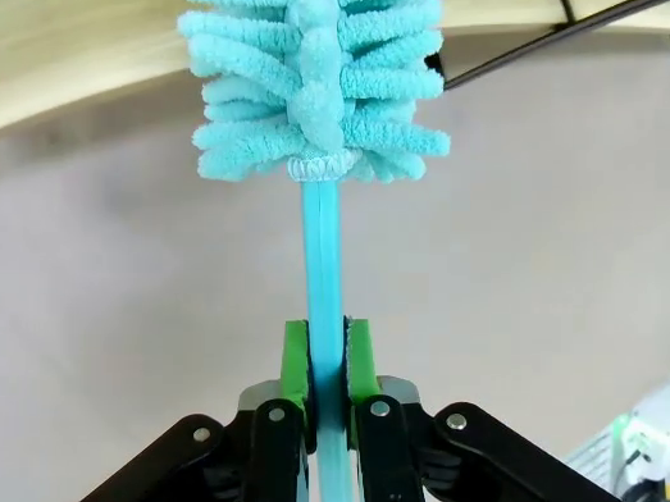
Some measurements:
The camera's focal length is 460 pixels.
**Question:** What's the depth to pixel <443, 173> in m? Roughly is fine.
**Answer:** 0.36 m

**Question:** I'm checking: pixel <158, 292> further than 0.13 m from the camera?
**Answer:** yes

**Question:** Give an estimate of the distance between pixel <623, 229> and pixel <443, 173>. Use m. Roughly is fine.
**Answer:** 0.23 m

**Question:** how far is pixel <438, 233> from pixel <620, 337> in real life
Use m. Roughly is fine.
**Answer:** 0.27 m

